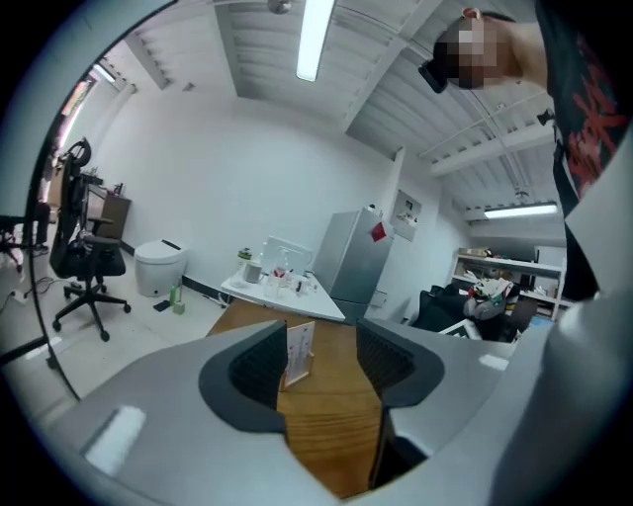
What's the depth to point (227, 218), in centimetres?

161 centimetres.

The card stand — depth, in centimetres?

29 centimetres.

